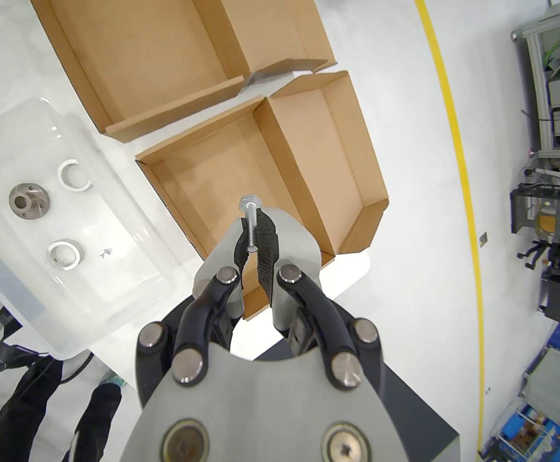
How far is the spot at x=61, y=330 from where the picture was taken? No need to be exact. Along the camera's viewing axis, the spot at x=61, y=330 is 32 centimeters out.
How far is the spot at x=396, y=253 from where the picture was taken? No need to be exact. Along the camera's viewing axis, the spot at x=396, y=253 is 162 centimeters out.
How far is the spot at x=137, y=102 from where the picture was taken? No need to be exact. Along the camera's viewing axis, the spot at x=137, y=102 is 30 centimeters out.
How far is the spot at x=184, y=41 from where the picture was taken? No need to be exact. Along the camera's viewing axis, the spot at x=184, y=41 is 31 centimeters out.
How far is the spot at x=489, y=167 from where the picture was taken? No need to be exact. Along the camera's viewing axis, the spot at x=489, y=167 is 177 centimeters out.
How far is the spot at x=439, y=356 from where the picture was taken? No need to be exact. Along the camera's viewing axis, the spot at x=439, y=356 is 221 centimeters out.
